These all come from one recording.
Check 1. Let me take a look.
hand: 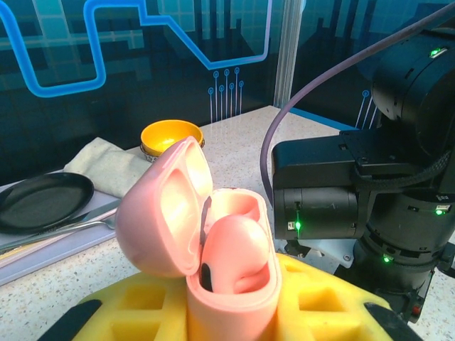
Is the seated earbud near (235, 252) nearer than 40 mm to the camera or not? No.
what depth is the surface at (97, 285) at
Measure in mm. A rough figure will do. ~329 mm.
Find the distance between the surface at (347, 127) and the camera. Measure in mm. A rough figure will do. ~778 mm.
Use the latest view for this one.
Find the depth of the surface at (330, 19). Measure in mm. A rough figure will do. ~720 mm.
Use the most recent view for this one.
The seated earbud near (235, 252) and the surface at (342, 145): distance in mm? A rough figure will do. ~148 mm.
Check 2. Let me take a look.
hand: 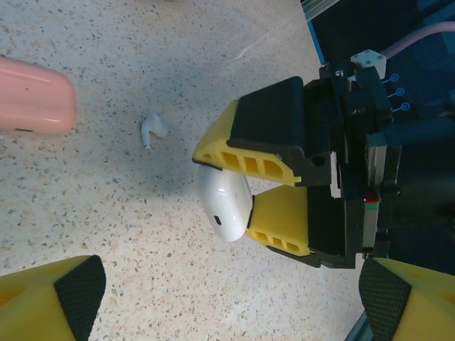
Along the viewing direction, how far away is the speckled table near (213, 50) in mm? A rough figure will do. ~360 mm.
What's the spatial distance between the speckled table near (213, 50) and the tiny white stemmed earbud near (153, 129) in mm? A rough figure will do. ~176 mm.
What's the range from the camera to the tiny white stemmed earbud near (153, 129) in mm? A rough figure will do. ~241 mm.
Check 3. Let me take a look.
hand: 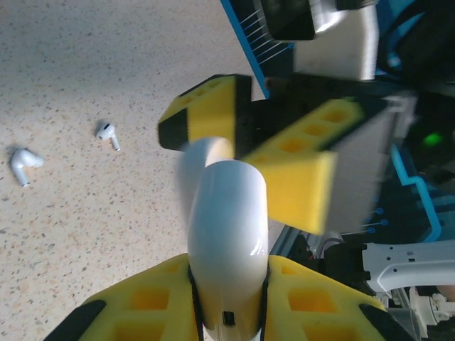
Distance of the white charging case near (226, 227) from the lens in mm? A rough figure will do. ~63 mm.
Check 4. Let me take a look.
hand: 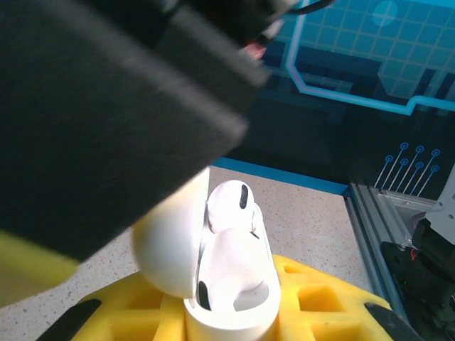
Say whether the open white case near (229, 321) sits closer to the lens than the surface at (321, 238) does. Yes.
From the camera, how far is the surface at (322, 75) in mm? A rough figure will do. ~603 mm.
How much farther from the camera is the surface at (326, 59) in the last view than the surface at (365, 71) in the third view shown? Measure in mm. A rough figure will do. 440 mm.
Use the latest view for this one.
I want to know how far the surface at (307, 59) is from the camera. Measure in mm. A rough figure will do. ~593 mm.
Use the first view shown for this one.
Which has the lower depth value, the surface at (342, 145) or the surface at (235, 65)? The surface at (342, 145).
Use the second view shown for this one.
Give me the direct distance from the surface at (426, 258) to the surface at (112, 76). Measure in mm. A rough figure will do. ~720 mm.
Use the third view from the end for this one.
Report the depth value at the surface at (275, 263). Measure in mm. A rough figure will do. ~325 mm.
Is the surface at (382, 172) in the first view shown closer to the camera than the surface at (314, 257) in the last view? Yes.
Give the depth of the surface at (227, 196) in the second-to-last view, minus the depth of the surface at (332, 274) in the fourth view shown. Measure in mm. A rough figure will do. -378 mm.
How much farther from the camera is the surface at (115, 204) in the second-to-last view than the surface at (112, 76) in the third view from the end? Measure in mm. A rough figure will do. 64 mm.
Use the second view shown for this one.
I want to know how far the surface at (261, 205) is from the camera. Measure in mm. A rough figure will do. ~200 mm.
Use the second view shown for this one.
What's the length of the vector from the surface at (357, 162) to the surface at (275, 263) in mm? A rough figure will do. ~220 mm.
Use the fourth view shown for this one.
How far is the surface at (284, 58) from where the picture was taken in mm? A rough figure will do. ~600 mm.
